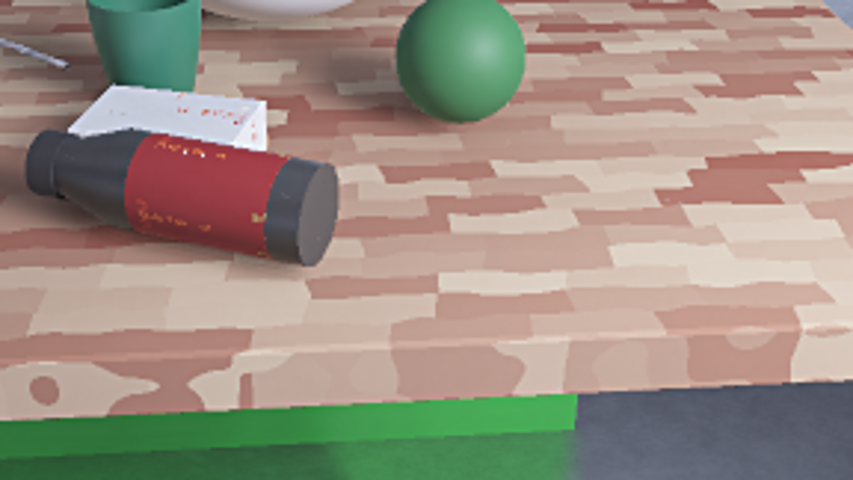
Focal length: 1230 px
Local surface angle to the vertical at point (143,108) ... 90 deg
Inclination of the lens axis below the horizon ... 32 deg
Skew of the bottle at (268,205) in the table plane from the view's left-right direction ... 19 deg
